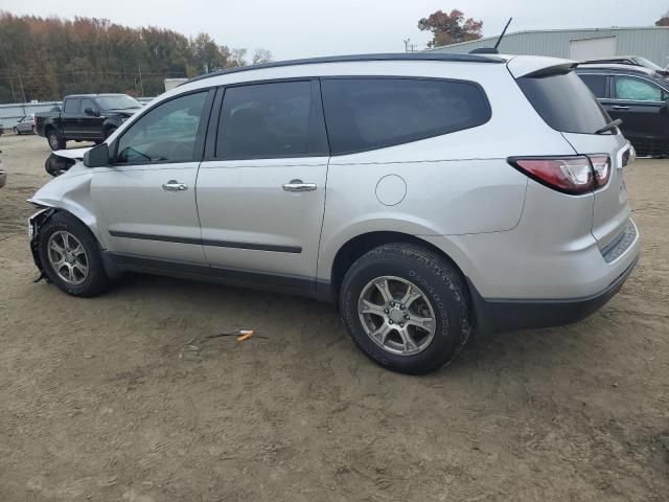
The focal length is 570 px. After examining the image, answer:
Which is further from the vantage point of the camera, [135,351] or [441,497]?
[135,351]

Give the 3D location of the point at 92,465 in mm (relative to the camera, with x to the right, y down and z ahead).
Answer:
(-1122, 996, 2621)

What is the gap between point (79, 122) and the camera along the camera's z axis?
16906mm

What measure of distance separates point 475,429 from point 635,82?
9474 mm

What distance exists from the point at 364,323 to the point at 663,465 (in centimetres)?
159

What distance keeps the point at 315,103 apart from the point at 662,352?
2551 mm

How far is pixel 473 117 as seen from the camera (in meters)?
2.91

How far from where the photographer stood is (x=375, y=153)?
3.10 meters

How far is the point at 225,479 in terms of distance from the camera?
8.21ft

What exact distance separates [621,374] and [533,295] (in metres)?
0.85

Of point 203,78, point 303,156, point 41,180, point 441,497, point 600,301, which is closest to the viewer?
point 441,497

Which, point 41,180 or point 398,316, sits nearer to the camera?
point 398,316

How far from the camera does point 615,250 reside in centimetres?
304

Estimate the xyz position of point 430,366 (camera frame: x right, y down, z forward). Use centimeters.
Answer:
(53, 64, 314)

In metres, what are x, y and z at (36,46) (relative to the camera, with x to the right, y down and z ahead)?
(-38.56, -26.40, 73.06)

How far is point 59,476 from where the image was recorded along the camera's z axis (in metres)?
2.57

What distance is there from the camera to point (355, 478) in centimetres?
247

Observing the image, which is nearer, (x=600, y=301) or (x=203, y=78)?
(x=600, y=301)

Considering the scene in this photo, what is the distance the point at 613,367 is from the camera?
3.24 meters

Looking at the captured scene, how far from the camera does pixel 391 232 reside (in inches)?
123

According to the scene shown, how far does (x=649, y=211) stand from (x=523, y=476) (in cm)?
527

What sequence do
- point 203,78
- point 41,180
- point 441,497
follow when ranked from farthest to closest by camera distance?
point 41,180 > point 203,78 > point 441,497

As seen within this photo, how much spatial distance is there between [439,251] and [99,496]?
1.97 metres
